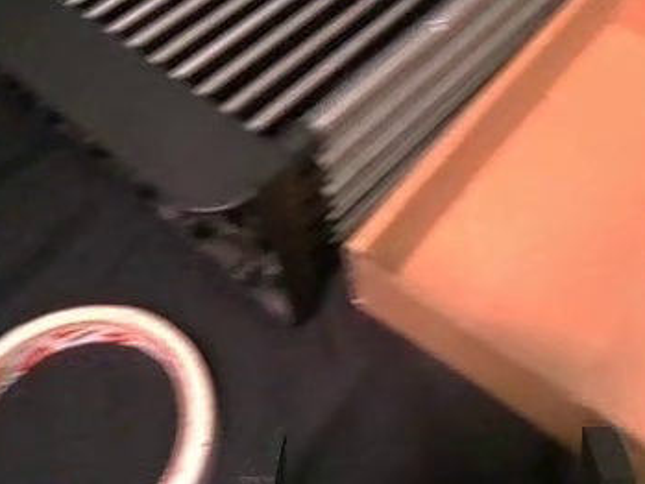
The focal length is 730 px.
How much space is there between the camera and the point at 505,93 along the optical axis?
0.28 metres

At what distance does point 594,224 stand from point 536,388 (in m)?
0.09

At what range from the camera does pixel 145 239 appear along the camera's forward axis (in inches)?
11.87

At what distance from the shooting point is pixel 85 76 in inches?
8.94

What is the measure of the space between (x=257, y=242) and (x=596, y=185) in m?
0.14

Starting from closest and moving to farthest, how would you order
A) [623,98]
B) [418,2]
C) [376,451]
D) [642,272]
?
1. [376,451]
2. [642,272]
3. [623,98]
4. [418,2]

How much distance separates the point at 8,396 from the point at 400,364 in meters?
0.14

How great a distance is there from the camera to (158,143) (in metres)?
0.21

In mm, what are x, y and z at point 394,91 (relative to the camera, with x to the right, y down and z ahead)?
(23, -49, 233)

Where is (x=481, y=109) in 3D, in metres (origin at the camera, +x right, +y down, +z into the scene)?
(0.059, -0.049, 0.265)

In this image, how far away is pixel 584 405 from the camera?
205 millimetres

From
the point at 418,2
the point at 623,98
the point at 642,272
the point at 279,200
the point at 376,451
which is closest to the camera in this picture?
the point at 279,200

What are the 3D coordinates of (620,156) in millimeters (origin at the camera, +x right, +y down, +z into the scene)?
(126, -36, 295)

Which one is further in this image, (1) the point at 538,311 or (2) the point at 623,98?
(2) the point at 623,98

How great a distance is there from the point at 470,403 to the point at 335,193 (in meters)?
0.09

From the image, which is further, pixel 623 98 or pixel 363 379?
pixel 623 98

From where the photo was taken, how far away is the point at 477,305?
0.27 metres

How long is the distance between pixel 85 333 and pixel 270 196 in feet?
0.36

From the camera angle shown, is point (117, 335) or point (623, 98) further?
point (623, 98)

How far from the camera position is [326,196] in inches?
9.61

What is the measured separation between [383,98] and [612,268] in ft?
0.37

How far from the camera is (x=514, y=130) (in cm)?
30.7

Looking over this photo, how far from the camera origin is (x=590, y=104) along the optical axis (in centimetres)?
31.3
